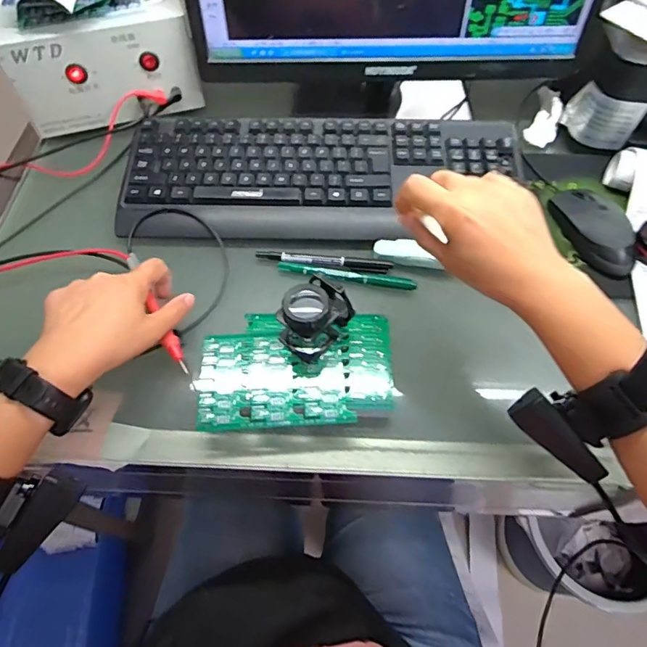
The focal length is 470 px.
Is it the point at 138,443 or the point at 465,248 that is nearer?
the point at 465,248

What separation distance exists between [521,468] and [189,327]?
1.050 feet

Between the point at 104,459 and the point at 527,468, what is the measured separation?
35.5cm

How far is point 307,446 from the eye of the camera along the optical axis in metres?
0.400

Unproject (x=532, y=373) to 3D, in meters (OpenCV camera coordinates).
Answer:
(0.216, 0.052, 0.492)

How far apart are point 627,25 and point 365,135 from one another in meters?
0.292

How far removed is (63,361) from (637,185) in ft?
1.898

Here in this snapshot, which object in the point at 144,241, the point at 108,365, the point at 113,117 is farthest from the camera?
the point at 113,117

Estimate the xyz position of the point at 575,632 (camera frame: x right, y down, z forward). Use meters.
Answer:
(0.394, 0.483, 0.741)

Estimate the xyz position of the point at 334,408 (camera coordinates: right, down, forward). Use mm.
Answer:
(9, 69, 387)

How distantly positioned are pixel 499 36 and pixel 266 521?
0.612 meters

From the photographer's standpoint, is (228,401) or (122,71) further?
(122,71)

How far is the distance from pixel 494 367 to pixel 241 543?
13.98 inches

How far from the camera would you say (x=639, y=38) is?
0.493 meters

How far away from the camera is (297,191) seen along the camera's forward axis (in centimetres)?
50.1

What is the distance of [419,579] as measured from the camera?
53.2 centimetres

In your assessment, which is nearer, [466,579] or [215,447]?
[215,447]

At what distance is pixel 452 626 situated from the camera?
0.512 metres

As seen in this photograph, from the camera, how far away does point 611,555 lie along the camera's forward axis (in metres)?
0.850

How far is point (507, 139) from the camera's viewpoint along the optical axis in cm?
54.2

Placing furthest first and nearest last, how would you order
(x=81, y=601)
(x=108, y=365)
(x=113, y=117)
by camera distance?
1. (x=81, y=601)
2. (x=113, y=117)
3. (x=108, y=365)

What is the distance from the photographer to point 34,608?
921 mm

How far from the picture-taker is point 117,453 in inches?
15.66
